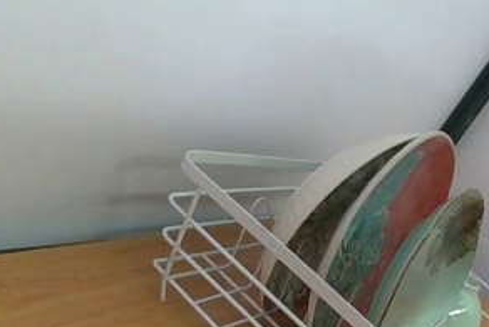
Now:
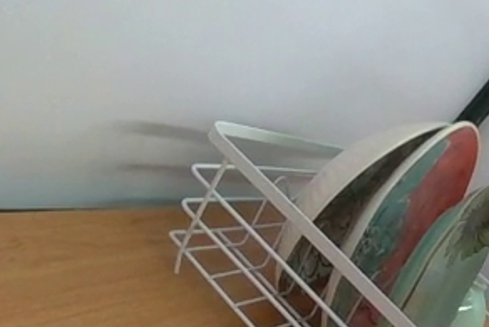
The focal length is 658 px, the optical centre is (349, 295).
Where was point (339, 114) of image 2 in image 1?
[321, 128]
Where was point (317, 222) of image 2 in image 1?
[294, 241]
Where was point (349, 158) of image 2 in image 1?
[322, 175]
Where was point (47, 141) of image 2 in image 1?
[25, 184]
